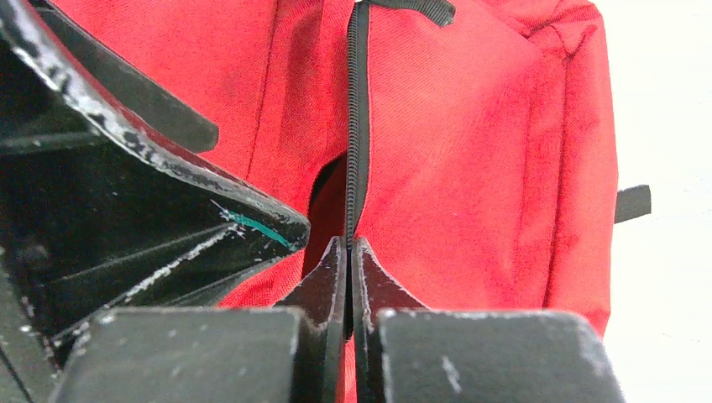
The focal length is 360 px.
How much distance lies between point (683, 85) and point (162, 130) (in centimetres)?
39.5

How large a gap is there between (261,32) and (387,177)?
0.336 feet

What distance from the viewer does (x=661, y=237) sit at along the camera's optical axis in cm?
30.9

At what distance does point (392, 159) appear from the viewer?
20.5 cm

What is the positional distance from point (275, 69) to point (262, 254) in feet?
0.39

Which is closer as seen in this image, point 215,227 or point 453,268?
point 215,227

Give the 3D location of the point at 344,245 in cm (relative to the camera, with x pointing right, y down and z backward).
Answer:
(-0.3, 1.5, -13.1)

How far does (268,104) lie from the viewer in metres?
0.19

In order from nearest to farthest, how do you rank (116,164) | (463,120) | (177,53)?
(116,164), (177,53), (463,120)

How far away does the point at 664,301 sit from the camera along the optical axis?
312 millimetres

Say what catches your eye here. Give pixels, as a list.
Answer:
- black zipper (357, 126)

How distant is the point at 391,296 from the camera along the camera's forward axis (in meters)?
0.09

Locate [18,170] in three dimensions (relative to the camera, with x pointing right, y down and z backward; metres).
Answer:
(-0.057, -0.006, -0.061)

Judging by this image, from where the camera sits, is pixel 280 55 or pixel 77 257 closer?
pixel 77 257

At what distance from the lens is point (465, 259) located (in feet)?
0.76

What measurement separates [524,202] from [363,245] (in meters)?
0.17

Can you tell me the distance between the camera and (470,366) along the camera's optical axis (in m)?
0.03

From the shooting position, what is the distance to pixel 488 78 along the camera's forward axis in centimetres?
22.7
